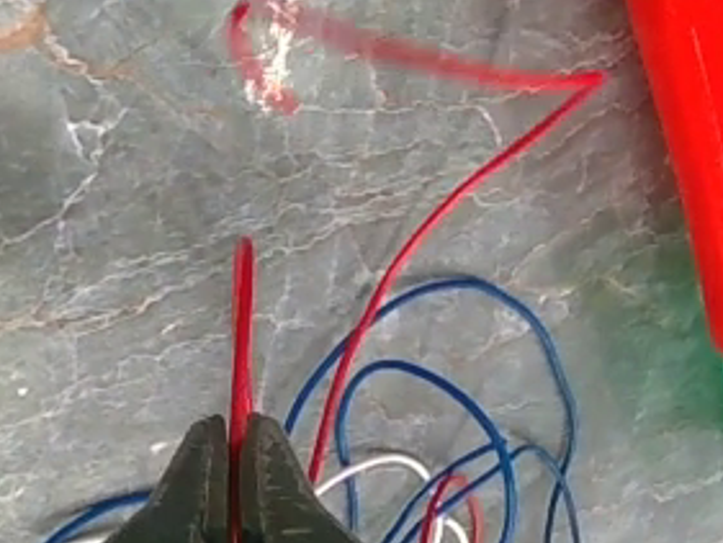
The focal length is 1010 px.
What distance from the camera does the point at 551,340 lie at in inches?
10.02

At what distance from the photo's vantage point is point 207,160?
17.2 cm

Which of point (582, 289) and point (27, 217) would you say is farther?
point (582, 289)

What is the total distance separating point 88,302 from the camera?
0.170 metres

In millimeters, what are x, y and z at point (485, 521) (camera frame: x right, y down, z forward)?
(33, 68, 276)

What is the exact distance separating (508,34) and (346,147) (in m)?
0.040

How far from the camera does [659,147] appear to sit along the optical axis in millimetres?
244

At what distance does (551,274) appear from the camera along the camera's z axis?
9.53 inches

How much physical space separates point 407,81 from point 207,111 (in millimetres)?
42

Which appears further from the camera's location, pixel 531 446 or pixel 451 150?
pixel 531 446

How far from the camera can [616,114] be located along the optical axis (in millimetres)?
229

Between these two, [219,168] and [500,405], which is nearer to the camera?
[219,168]

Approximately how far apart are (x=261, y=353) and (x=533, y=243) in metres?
0.071

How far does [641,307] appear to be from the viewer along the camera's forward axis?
27.1cm

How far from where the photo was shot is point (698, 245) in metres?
0.224

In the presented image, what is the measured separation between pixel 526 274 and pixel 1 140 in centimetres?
12.9

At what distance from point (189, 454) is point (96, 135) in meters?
0.060

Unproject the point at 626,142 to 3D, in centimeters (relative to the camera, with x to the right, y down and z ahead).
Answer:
(5.9, -2.9, 23.6)

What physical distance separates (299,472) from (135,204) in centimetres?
6.8

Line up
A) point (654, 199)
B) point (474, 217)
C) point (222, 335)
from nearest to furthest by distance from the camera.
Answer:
1. point (222, 335)
2. point (474, 217)
3. point (654, 199)

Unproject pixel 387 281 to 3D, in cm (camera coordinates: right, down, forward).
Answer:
(0.5, 0.2, 21.1)

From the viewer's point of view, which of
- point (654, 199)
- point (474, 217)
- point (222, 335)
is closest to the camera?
point (222, 335)

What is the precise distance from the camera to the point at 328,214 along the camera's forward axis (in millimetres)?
194
